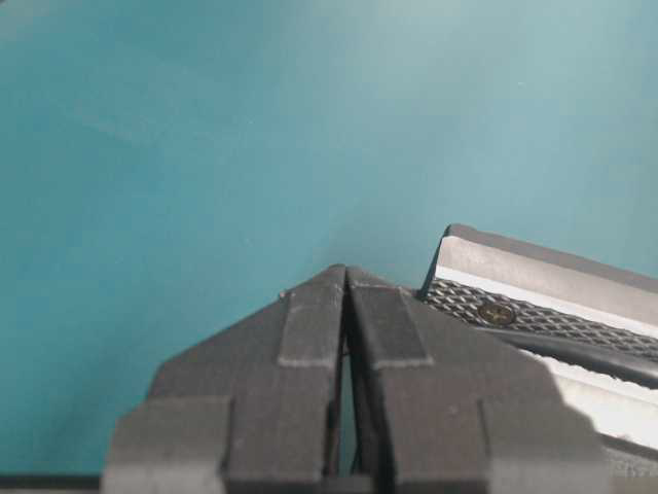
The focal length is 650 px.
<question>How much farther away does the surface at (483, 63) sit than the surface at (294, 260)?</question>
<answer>About 8.5 cm.</answer>
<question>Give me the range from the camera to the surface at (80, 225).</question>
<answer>About 23.8 cm.</answer>
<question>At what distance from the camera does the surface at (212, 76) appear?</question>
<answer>About 29.5 cm.</answer>
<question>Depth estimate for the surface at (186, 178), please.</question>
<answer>About 25.7 cm.</answer>
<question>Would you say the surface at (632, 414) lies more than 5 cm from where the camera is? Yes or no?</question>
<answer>Yes.</answer>
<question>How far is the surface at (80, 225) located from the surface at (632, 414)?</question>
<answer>About 20.0 cm.</answer>
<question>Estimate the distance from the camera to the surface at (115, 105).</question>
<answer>About 27.6 cm.</answer>
